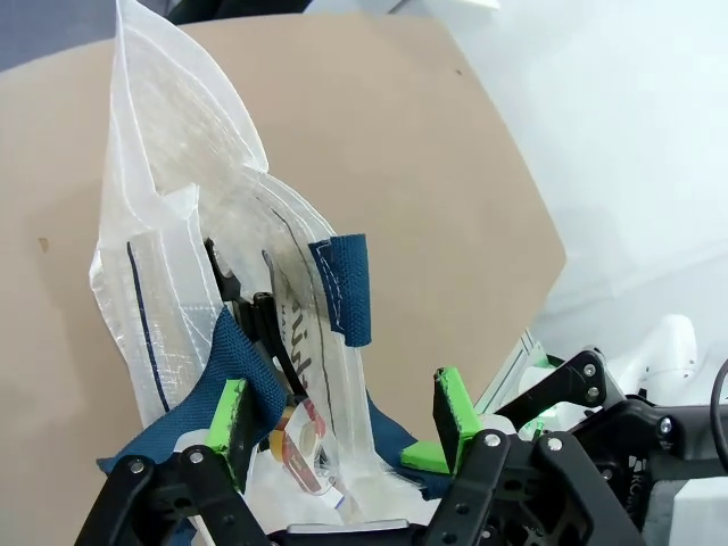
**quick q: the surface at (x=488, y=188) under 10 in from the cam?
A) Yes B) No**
B)

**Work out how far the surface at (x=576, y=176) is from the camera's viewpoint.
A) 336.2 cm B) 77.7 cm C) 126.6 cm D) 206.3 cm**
C)

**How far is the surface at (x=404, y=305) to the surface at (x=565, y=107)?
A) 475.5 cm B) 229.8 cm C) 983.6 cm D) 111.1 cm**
D)

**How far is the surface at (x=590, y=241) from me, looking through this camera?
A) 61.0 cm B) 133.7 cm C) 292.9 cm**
B)

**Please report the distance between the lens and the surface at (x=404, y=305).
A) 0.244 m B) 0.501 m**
B)

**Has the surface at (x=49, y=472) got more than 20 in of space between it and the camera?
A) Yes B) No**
B)

